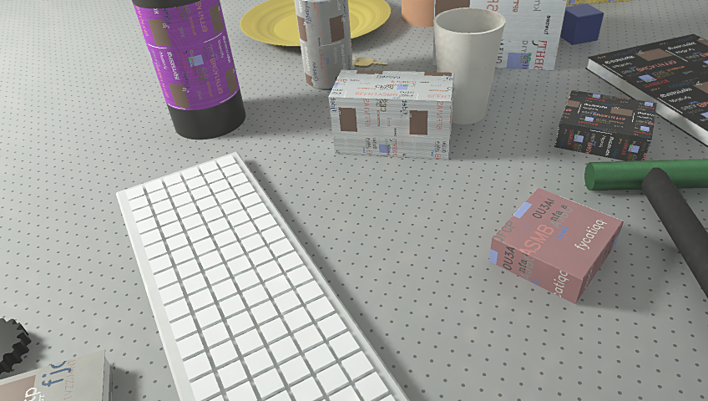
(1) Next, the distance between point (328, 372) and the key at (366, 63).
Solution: 0.500 meters.
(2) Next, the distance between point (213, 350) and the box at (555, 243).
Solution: 0.271 meters.
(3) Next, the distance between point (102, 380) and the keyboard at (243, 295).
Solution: 0.111 meters.
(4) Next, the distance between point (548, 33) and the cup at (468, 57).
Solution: 0.184 meters.
